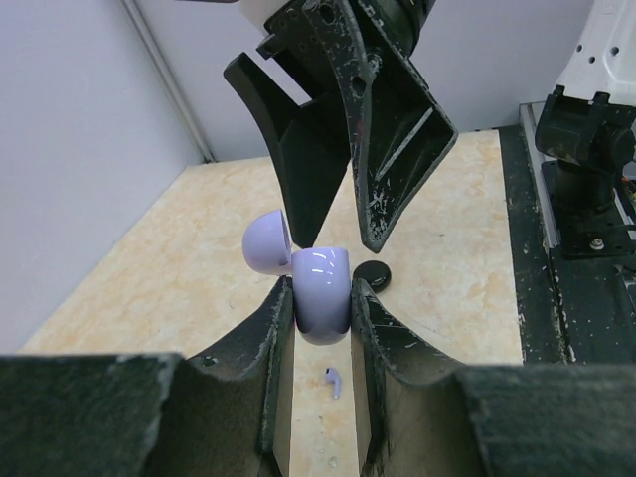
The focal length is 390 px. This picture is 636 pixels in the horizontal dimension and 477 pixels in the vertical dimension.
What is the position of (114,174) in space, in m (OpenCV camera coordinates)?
(-0.415, -0.129, 0.768)

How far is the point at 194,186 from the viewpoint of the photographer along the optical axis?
2.831 ft

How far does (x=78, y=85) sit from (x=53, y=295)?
0.376 m

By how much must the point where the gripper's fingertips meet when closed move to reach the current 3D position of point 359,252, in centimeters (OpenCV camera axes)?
(5.0, 0.0, 40.2)

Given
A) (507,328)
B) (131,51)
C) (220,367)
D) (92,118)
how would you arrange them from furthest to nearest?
(131,51) > (92,118) > (507,328) > (220,367)

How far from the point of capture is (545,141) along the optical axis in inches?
17.21

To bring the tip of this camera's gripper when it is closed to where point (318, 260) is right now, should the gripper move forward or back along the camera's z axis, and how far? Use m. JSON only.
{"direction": "back", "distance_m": 0.022}

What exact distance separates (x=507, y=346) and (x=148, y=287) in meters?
0.526

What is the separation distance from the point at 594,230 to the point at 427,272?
0.198m

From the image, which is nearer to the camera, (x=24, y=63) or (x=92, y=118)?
(x=24, y=63)

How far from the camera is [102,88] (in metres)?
0.742

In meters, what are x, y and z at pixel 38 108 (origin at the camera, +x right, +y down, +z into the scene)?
(-0.468, -0.214, 0.631)

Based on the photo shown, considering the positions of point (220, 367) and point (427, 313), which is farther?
point (427, 313)

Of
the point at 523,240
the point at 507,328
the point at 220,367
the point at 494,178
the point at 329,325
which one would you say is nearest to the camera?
the point at 220,367

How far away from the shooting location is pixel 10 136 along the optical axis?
0.593 metres

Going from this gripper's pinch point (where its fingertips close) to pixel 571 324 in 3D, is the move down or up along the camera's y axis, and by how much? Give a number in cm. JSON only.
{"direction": "down", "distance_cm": 6.6}

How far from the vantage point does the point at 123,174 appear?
785 mm

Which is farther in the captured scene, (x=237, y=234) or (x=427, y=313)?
(x=237, y=234)

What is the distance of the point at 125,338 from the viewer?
55.0 centimetres

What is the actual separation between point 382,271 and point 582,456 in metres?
0.461

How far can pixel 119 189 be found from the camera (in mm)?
777

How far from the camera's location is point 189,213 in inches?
30.54

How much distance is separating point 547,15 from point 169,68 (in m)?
0.750

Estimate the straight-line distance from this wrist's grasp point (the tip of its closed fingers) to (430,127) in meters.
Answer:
0.112

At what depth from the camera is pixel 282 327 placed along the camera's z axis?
114mm

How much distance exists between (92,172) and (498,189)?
709mm

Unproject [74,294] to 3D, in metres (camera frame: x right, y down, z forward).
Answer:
(-0.432, 0.096, 0.667)
